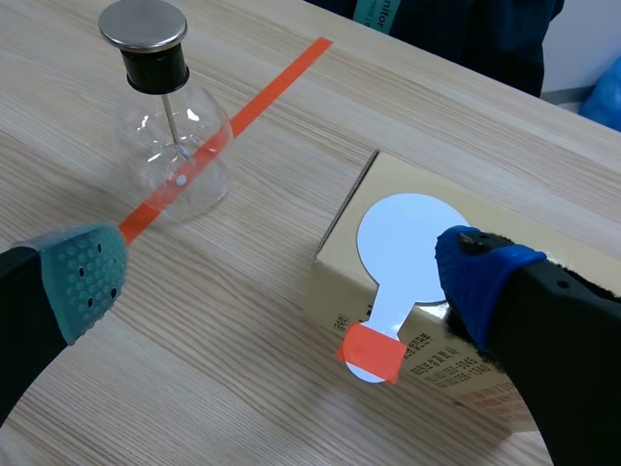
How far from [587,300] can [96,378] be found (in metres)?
0.303

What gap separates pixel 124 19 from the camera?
232mm

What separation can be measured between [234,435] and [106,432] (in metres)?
0.086

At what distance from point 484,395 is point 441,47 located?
1.544 ft

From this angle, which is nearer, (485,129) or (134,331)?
(134,331)

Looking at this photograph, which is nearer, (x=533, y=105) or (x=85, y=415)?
(x=85, y=415)

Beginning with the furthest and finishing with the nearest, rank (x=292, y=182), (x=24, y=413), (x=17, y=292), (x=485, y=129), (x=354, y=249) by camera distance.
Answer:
(x=485, y=129), (x=292, y=182), (x=24, y=413), (x=354, y=249), (x=17, y=292)

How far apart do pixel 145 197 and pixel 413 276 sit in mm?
244

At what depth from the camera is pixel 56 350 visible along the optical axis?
0.299 ft

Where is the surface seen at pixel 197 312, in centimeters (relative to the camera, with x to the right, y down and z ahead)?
(-9.4, 6.4, 30.0)

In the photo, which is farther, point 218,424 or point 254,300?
point 254,300

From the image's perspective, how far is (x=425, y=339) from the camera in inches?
8.79

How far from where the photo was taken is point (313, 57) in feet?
1.552

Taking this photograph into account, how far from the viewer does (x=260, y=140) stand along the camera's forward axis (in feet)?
1.295

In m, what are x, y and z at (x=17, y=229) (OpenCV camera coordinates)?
(-0.257, -0.001, 0.322)

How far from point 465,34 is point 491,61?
0.209 feet

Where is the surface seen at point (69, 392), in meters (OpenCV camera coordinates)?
(-0.173, 0.114, 0.262)

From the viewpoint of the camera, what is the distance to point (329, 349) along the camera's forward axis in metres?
0.293

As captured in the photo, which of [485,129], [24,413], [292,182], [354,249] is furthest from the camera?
[485,129]

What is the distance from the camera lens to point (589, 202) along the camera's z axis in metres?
0.386

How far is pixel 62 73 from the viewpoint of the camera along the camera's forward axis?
1.397ft

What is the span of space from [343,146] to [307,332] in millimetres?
200

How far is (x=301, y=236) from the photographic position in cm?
34.2
